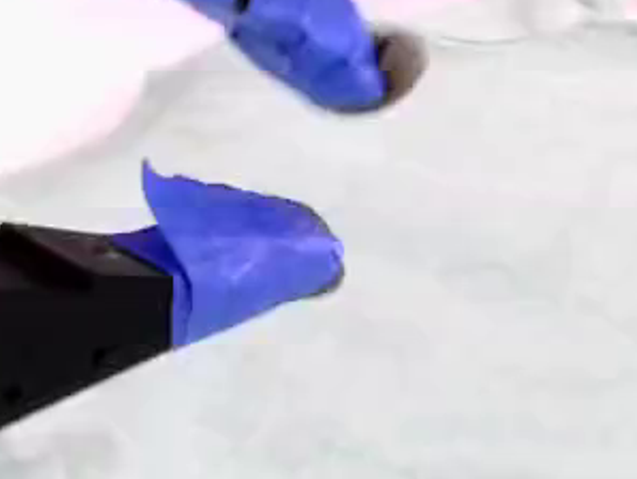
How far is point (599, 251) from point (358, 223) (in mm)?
54

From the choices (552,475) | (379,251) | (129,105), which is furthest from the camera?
(129,105)

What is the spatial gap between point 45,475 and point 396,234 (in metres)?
0.09

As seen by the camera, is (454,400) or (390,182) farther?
(390,182)

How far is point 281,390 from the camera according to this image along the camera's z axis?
162 mm

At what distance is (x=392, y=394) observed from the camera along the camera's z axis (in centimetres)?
15.7

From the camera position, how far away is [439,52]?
286 mm

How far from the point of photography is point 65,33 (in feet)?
1.11

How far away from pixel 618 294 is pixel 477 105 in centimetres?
9.5

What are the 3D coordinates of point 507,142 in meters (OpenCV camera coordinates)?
(0.048, -0.027, 0.231)

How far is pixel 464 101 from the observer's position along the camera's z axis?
254 mm

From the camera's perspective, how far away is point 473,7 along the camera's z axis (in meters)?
0.32

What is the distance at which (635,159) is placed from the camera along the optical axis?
215 millimetres

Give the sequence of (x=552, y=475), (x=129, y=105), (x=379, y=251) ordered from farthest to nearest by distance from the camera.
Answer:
(x=129, y=105) > (x=379, y=251) > (x=552, y=475)

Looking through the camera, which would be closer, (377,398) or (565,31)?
(377,398)

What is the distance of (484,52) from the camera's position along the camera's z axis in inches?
11.10

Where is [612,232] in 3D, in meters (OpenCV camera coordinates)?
(0.063, -0.002, 0.190)

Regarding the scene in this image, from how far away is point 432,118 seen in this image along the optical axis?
24.7cm

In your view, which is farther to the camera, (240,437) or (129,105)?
(129,105)

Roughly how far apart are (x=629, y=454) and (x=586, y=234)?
6.6 cm

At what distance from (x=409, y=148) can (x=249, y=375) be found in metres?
0.09

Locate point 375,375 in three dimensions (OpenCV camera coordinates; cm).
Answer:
(1.0, 2.7, 16.2)

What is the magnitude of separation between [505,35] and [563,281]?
0.14m
